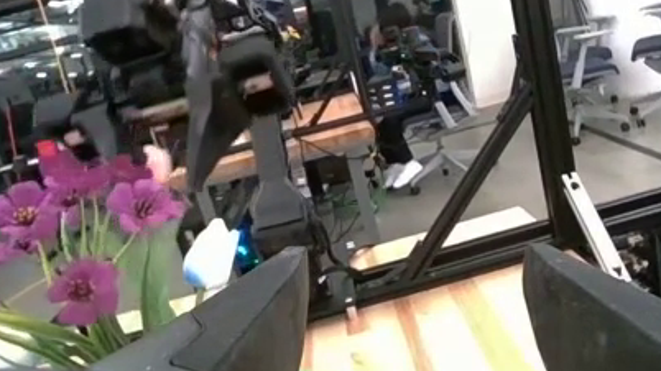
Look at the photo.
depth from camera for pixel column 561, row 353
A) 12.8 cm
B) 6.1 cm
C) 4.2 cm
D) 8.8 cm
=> D)
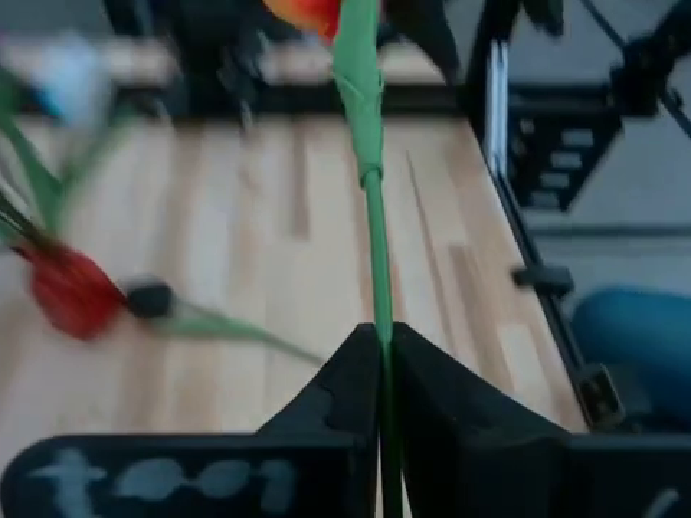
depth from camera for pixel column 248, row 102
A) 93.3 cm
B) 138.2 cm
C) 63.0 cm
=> C)
